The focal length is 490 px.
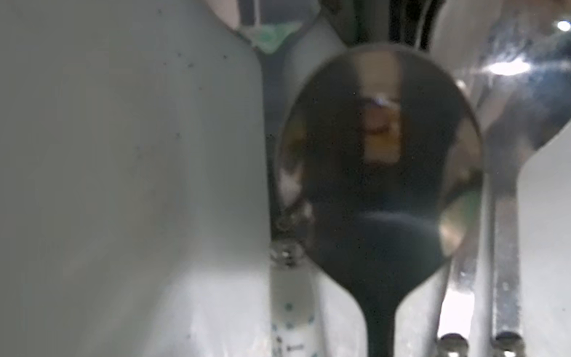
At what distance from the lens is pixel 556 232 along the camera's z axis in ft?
0.392

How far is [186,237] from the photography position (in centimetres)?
13.3

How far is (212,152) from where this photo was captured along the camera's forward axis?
0.125 m

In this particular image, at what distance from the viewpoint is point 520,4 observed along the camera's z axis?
0.090 meters

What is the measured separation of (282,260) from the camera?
127 millimetres

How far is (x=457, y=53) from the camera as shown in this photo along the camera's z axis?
96 mm

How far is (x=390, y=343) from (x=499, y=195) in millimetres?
45

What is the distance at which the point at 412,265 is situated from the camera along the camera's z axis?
0.301ft

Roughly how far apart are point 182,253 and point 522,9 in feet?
0.323

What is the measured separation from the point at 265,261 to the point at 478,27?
0.076 metres

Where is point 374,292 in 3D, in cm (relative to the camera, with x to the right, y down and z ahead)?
(1.7, 2.0, 9.3)

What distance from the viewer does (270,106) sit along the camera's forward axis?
11.6 cm

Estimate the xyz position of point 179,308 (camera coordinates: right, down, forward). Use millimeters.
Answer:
(-26, 31, 139)

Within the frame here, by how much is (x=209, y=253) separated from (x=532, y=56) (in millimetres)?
90

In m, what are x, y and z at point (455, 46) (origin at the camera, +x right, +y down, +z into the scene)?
(0.035, -0.026, 0.095)

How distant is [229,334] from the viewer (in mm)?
139
